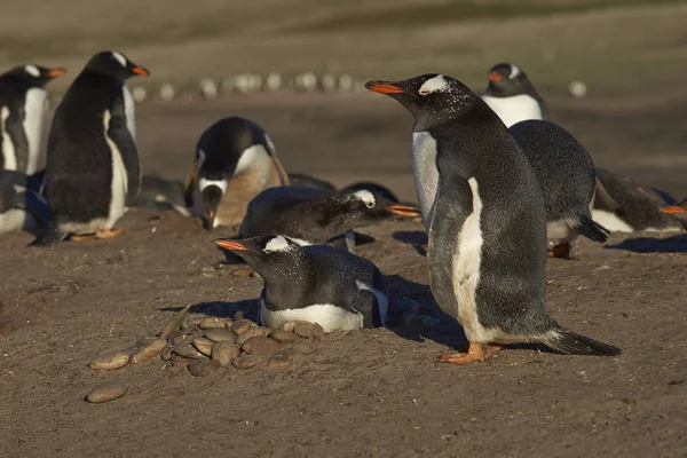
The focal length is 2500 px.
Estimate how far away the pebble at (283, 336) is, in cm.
1135.9
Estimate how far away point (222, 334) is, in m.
11.414
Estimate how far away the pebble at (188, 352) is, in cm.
1135.2
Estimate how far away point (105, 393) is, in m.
10.852
